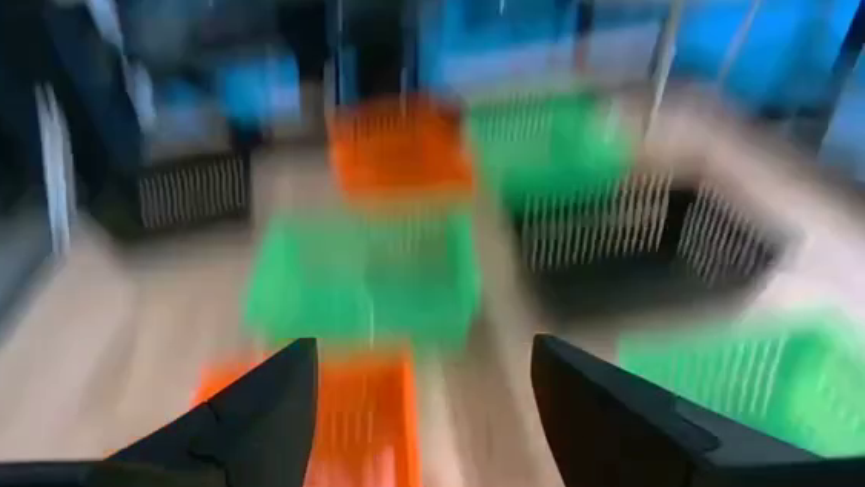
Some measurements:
Query: If the black basket near (641, 246) swapped spots with whatever lies at the centre of the frame, would the centre item head left or right?
Result: Right
Query: Splitting the photo down the middle, which half would be safe to throw away if the black basket near (641, 246) is needed, left or right?
Result: Left
